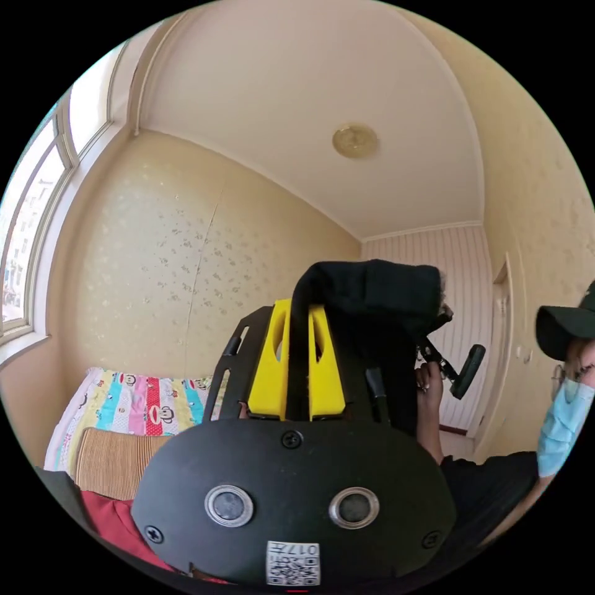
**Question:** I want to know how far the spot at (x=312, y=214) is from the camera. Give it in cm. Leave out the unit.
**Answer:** 236.6

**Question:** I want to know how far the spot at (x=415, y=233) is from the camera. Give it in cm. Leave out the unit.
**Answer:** 247.3

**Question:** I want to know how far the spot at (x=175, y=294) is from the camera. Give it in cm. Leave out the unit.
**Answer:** 131.0

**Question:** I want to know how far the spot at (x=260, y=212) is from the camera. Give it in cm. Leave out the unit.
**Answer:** 182.5

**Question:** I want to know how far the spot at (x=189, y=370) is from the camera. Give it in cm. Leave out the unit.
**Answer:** 137.7

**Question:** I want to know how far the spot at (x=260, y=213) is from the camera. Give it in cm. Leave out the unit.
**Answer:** 183.1

